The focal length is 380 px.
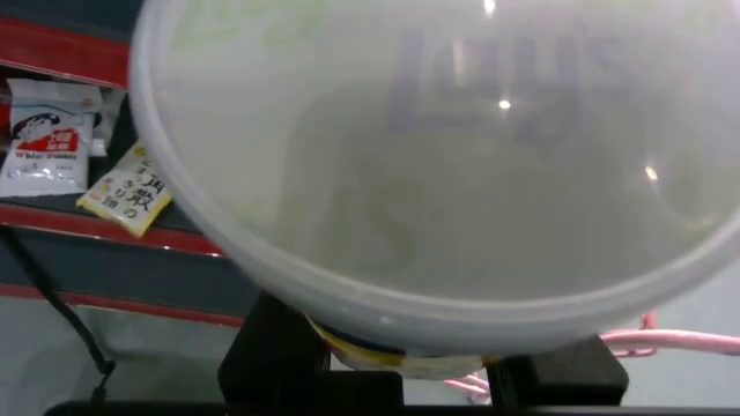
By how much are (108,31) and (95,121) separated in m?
0.478

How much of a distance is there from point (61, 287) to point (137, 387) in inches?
12.66

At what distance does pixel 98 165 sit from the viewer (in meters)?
0.697

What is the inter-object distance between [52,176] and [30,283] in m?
0.483

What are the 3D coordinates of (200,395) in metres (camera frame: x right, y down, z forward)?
(-0.443, 0.497, 1.007)

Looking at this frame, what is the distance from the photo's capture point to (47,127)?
670 millimetres

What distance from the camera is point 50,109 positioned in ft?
2.240

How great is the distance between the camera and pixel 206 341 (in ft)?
3.462

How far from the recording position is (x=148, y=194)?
67.2 cm

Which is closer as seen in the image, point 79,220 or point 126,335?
point 79,220

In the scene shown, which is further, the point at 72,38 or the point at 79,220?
the point at 79,220

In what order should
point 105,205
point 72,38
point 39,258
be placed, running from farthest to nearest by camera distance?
point 39,258 → point 105,205 → point 72,38

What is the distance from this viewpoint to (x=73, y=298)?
3.159 ft

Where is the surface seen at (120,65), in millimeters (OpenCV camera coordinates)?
(-217, -128, 332)

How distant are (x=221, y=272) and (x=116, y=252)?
0.280 metres

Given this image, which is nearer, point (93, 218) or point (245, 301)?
point (93, 218)

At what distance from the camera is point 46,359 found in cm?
95.2

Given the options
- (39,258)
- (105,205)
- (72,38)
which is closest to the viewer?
(72,38)

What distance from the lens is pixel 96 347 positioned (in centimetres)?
98.4

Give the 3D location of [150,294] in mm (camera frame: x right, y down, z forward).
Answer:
(-567, 222, 992)

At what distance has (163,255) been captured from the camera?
1.022 metres

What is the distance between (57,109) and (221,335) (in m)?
0.681

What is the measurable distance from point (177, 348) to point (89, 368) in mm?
203
